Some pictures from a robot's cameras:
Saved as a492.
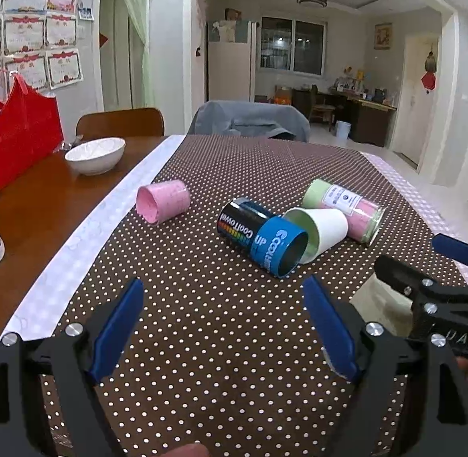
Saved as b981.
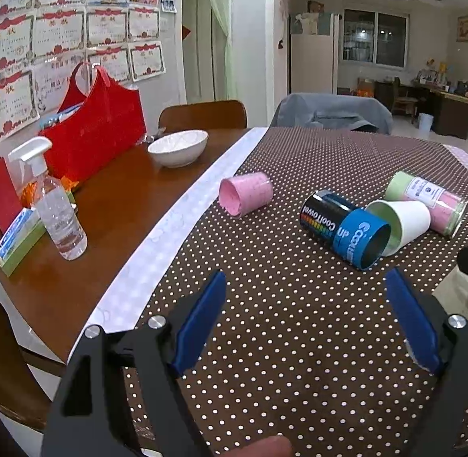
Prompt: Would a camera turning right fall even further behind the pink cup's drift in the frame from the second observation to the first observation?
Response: yes

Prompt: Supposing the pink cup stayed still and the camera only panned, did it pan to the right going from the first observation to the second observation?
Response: no

